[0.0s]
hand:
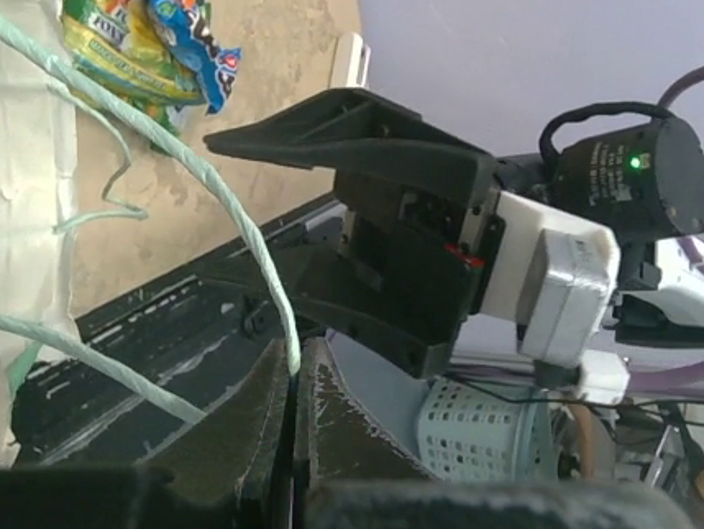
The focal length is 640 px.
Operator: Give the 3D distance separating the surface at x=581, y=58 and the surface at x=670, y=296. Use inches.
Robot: 15.4 inches
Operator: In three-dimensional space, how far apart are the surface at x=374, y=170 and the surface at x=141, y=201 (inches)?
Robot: 12.3 inches
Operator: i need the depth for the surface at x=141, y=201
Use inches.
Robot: 20.5 inches
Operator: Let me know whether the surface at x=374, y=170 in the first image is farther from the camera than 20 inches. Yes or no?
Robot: no
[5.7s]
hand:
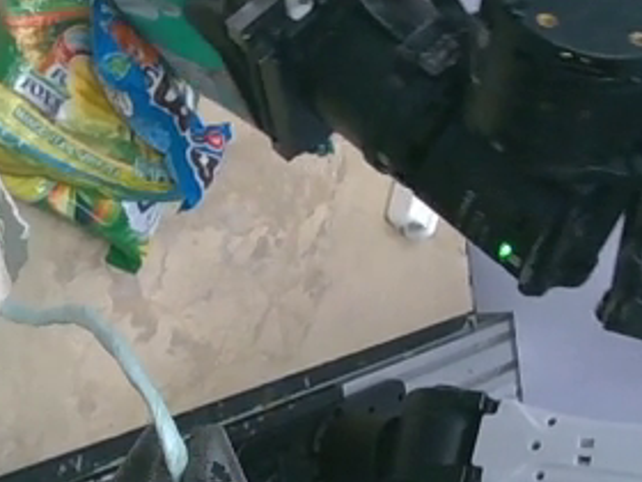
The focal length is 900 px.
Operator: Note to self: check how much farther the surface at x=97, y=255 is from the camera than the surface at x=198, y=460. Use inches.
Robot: 16.2 inches
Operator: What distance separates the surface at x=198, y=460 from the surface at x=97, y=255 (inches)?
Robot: 16.9 inches
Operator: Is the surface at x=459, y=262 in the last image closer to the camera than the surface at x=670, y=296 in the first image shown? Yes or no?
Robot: no
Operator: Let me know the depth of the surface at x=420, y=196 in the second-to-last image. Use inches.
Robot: 11.7 inches
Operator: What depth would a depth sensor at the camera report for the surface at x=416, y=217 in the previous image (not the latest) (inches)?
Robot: 11.8 inches
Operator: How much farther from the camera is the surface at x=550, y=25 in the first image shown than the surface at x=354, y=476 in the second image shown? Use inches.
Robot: 5.7 inches
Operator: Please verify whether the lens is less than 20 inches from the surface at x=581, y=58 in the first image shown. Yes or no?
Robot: no
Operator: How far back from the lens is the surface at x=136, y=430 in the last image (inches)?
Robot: 21.5 inches
